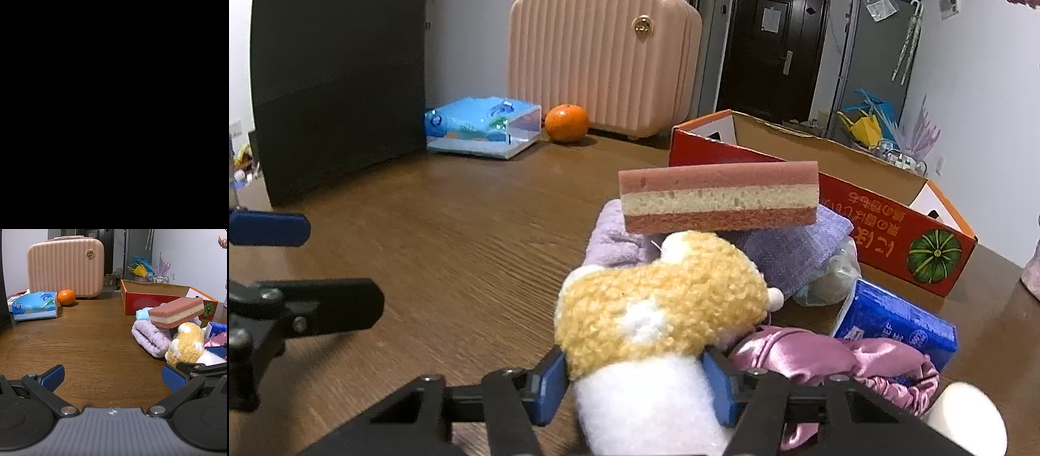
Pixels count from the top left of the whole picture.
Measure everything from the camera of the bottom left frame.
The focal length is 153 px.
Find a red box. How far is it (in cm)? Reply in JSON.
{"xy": [155, 298], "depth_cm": 42.8}
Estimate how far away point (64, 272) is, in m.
0.521
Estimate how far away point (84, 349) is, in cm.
29.4
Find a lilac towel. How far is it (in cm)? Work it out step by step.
Pixel: (149, 338)
Edge pixels: (144, 349), (155, 326)
Span in pixels = √((155 − 144)² + (349 − 326)²) = 25 px
Actual span ≈ 4.7 cm
Distance = focal length × actual span / span in pixels = 153 × 4.7 / 25 = 28.8 cm
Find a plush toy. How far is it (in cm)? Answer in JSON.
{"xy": [186, 342], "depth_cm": 21.5}
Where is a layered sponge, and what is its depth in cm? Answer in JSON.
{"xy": [176, 312], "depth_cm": 24.9}
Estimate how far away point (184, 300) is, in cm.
28.5
